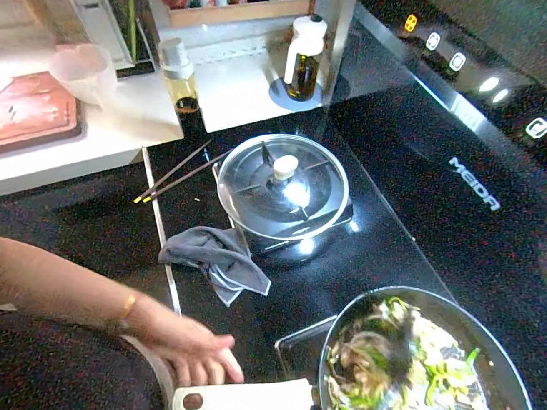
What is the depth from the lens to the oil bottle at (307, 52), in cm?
75.5
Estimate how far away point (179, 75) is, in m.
0.564
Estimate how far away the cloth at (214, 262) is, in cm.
54.8
